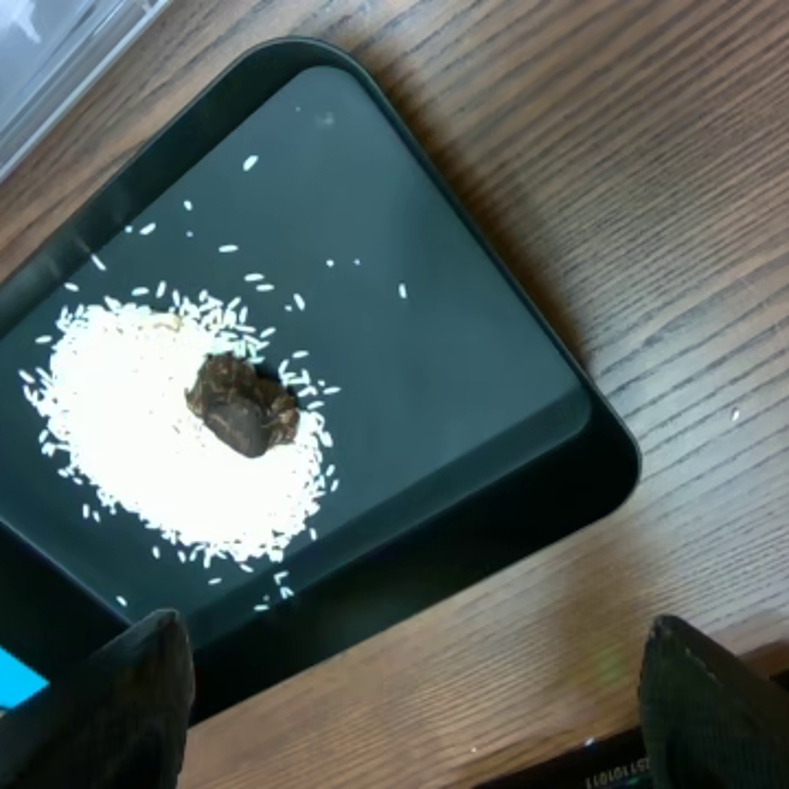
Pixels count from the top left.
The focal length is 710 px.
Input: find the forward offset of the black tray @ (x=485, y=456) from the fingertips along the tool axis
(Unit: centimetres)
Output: 18.2
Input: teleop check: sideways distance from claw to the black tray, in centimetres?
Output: right 2.9
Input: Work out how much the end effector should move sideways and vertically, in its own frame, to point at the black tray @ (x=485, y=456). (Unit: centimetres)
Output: right 2.9 and down 7.4
